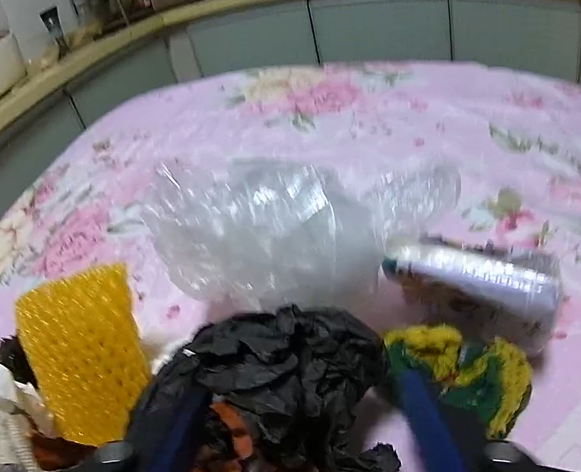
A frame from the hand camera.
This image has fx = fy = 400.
Question: The spot at pixel column 418, row 71 or the spot at pixel column 286, row 456: which one is nearer the camera?
Answer: The spot at pixel column 286, row 456

Question: Which of the spot at pixel column 296, row 20 and the spot at pixel column 357, row 352 is the camera farther from?
Answer: The spot at pixel column 296, row 20

Question: Has the spot at pixel column 196, row 141 got more than 0.29m of space between it and the camera? Answer yes or no.
Answer: Yes

Question: Can you measure the spot at pixel column 357, row 352 to the spot at pixel column 418, row 71?
Answer: 0.384m

Question: whats closer to the camera the spot at pixel column 99, row 23 or the spot at pixel column 429, row 149
Answer: The spot at pixel column 429, row 149

Question: How far would I have to move to get from the spot at pixel column 99, row 23 to the spot at pixel column 286, row 456 in a straight line?
Answer: 1.438m

Question: What's the distance between the spot at pixel column 429, row 149 and the spot at pixel column 196, row 141?
Answer: 0.217m

